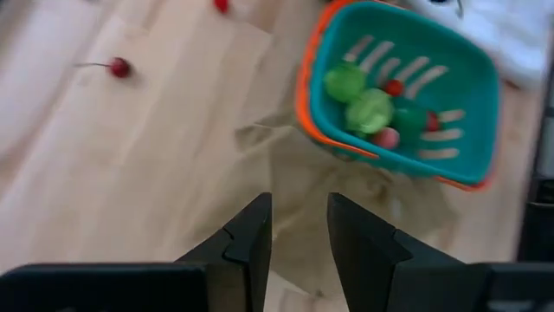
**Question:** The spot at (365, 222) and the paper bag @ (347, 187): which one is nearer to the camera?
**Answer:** spot at (365, 222)

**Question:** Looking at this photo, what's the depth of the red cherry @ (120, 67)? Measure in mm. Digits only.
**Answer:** 304

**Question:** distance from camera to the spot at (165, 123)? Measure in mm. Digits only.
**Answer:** 320

